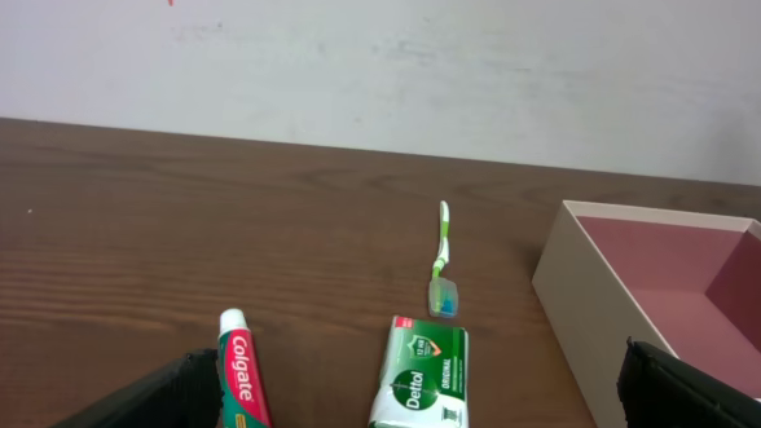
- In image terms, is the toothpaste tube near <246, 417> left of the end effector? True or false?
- true
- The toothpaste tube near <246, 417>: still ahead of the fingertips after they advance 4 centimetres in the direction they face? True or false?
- true
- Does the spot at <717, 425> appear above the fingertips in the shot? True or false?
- False.
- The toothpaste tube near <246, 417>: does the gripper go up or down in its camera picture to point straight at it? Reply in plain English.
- Should be down.
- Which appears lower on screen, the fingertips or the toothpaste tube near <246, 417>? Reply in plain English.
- In the 2D image, the toothpaste tube near <246, 417> appears lower than the fingertips.
